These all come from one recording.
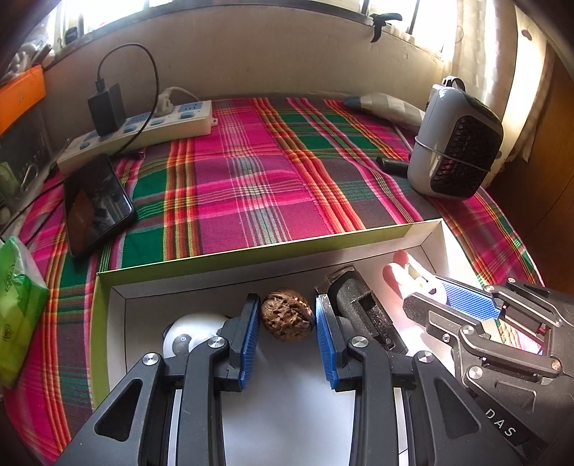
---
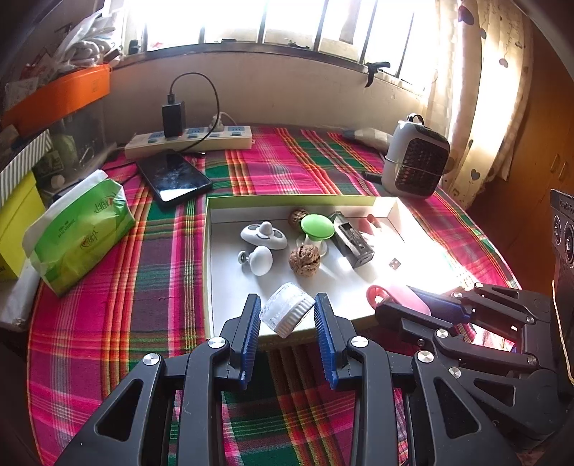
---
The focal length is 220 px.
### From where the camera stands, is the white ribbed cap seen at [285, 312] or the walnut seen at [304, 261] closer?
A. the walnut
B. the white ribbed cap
B

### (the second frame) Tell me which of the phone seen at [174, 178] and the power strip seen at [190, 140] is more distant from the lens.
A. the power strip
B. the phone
A

